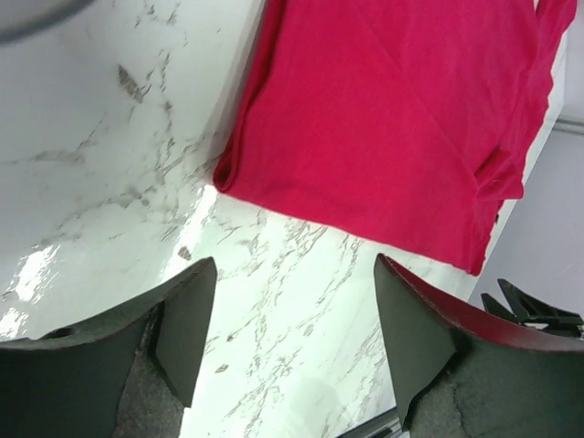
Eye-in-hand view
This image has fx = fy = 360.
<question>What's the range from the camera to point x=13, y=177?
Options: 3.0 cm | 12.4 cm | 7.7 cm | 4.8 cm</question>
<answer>12.4 cm</answer>
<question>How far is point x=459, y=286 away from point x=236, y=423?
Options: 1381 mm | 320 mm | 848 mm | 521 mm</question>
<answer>521 mm</answer>
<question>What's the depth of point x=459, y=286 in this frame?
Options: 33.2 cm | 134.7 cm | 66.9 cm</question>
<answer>66.9 cm</answer>
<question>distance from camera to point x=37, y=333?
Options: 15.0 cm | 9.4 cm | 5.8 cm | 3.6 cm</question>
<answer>15.0 cm</answer>
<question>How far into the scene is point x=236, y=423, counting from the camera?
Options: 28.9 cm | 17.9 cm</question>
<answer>28.9 cm</answer>
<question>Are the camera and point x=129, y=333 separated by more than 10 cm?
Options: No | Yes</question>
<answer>No</answer>
